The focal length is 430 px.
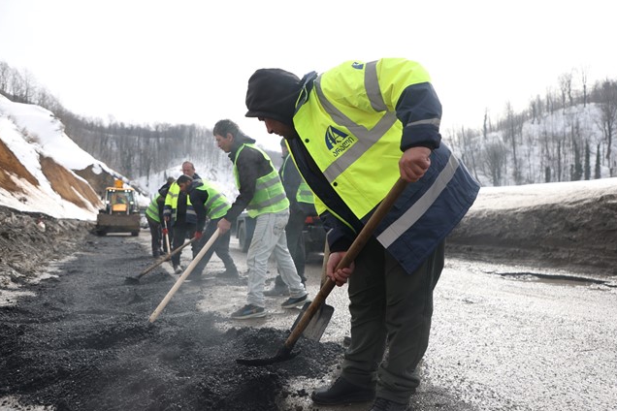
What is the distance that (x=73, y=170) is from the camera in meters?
40.8

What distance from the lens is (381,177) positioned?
195cm

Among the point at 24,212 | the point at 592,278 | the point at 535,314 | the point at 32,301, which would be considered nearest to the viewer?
the point at 535,314

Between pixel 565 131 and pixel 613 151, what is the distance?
24.4 ft

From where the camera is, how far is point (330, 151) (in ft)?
6.82

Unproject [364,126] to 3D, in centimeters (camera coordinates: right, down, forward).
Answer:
(26, -36, 200)

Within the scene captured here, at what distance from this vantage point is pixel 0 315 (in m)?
3.72

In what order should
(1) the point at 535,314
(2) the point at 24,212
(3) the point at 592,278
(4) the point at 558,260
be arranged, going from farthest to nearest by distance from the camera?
(2) the point at 24,212
(4) the point at 558,260
(3) the point at 592,278
(1) the point at 535,314

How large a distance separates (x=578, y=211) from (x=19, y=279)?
8.36 meters

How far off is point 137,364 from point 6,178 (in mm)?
17661

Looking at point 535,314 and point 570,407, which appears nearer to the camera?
point 570,407

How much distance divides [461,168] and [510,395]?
3.71 ft

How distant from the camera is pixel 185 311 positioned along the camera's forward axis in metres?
4.26

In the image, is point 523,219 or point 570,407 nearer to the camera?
point 570,407

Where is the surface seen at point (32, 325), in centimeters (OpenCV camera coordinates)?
(-221, 96, 347)

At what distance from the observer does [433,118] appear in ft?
5.56

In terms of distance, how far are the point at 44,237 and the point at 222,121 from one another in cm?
820

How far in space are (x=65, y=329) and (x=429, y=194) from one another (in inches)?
117

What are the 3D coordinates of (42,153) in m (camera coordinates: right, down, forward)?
(-17.60, -3.43, 28.64)

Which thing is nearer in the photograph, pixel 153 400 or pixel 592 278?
pixel 153 400

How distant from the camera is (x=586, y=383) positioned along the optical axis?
87.9 inches

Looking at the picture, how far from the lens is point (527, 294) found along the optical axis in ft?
16.1

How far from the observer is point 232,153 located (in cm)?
451
